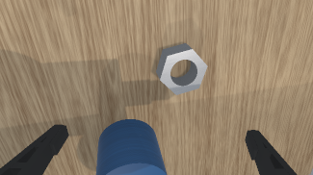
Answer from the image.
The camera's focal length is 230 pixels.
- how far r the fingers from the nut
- 2.6 inches
